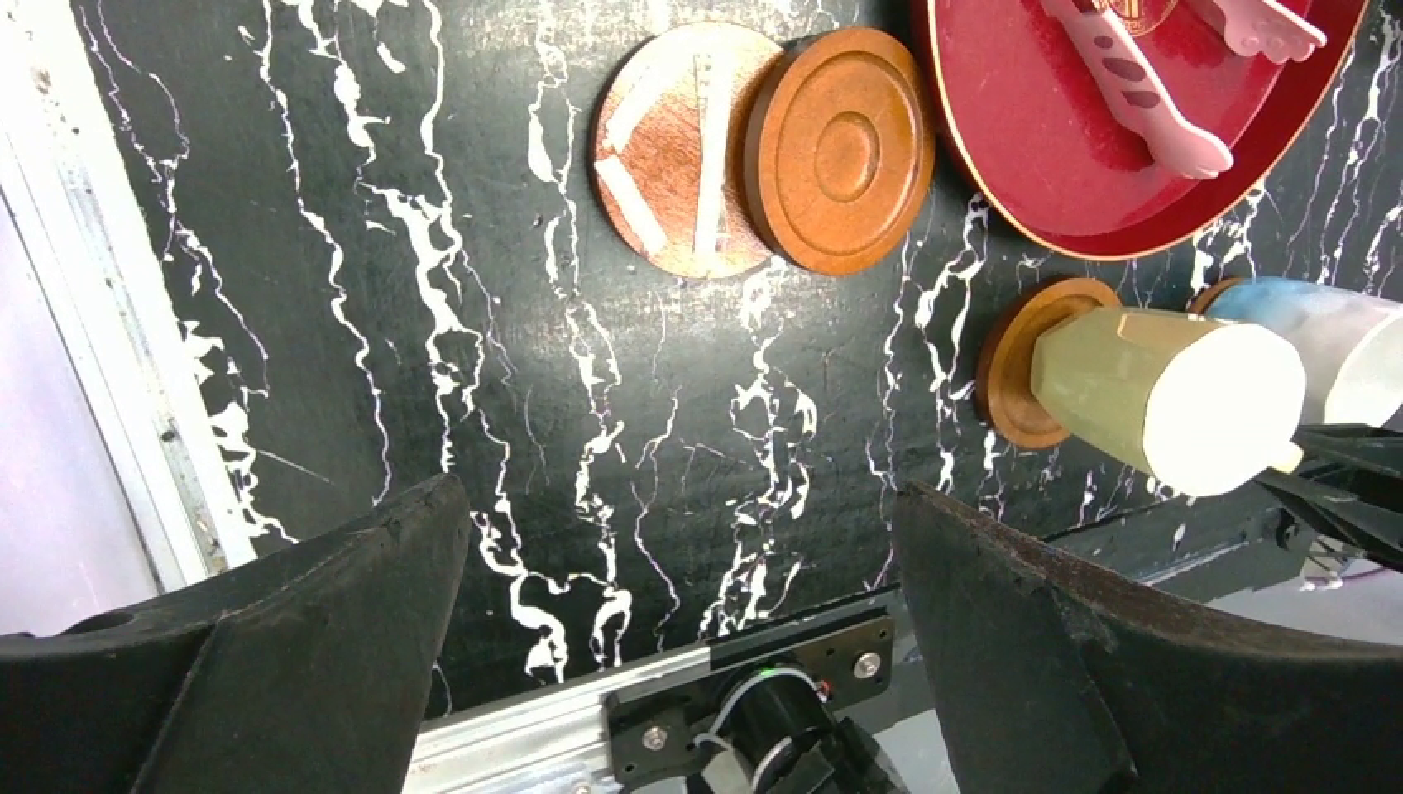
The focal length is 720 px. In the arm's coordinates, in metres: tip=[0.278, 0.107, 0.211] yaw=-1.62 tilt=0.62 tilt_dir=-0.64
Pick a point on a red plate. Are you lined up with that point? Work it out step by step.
Red plate: pixel (1059, 166)
Going straight down, the gripper lands at: (522, 294)
Error right in the image ~ 0.299 m
Error up in the image ~ 0.051 m
Image right, in the arm's axes = (cos(yaw), sin(yaw)) = (cos(-1.62), sin(-1.62)) = (-0.049, -0.999)
Image up, in the arm's axes = (-sin(yaw), cos(yaw)) = (0.999, -0.049)
Move = error right * image right + error up * image up = 0.299 * (-0.049, -0.999) + 0.051 * (0.999, -0.049) = (0.036, -0.301) m
New position = tip + move = (0.278, 0.107) + (0.036, -0.301) = (0.314, -0.194) m
Distance to move = sqrt(0.036**2 + (-0.301)**2) = 0.303 m
Lined up (within 0.02 m)? 0.303 >= 0.02, so no
